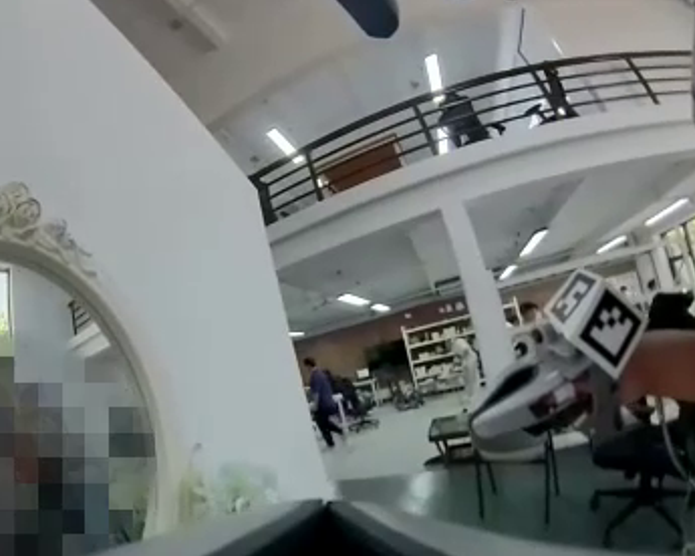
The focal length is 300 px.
point column 577, row 345 vs point column 420, row 252 nearer ... point column 577, row 345
point column 577, row 252 vs point column 142, row 299 nearer ... point column 142, row 299
point column 363, row 391 vs point column 413, row 182 nearer ... point column 413, row 182
measured depth of point column 242, row 202 (metres) ... 1.1
distance between point column 242, row 202 and point column 420, row 252 (metres) ... 3.0
distance point column 577, row 345 to point column 413, row 182 (metres) ... 2.7
